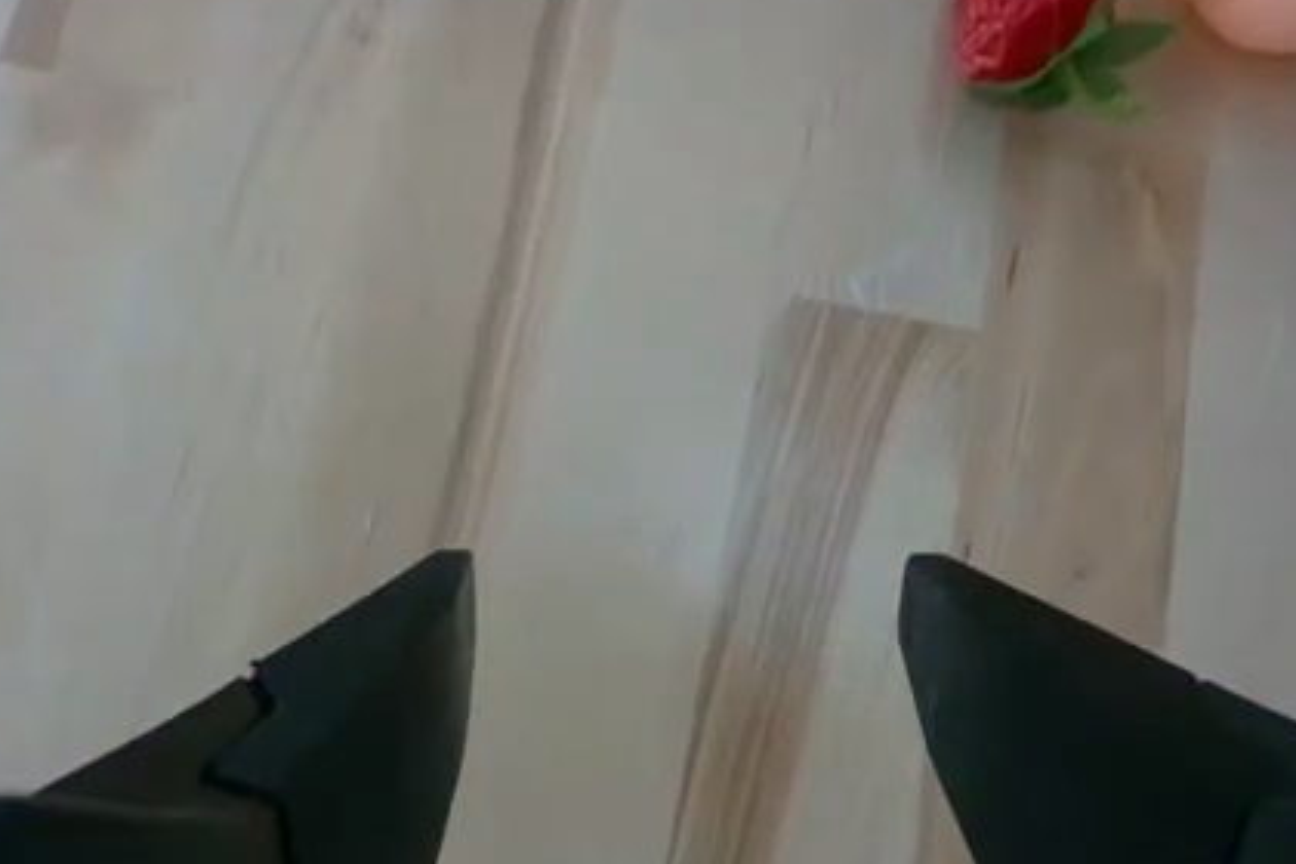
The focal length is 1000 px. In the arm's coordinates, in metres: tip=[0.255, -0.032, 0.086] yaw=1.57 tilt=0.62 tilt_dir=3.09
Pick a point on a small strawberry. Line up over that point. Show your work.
Small strawberry: at (1026, 10)
Going straight down, the gripper lands at: (639, 639)
Gap right in the image ≈ 0.075 m
Gap up in the image ≈ 0.118 m
Image right, in the arm's axes = (cos(yaw), sin(yaw)) = (cos(1.57), sin(1.57)) = (0.001, 1.000)
Image up, in the arm's axes = (-sin(yaw), cos(yaw)) = (-1.000, 0.001)
Move = gap right × image right + gap up × image up = 0.075 × (0.001, 1.000) + 0.118 × (-1.000, 0.001) = (-0.118, 0.075) m
New position = tip + move = (0.255, -0.032) + (-0.118, 0.075) = (0.137, 0.043) m
Distance to move = √((-0.118)² + 0.075²) = 0.140 m
Lined up already (within 0.02 m)? 0.140 ≥ 0.02, so no
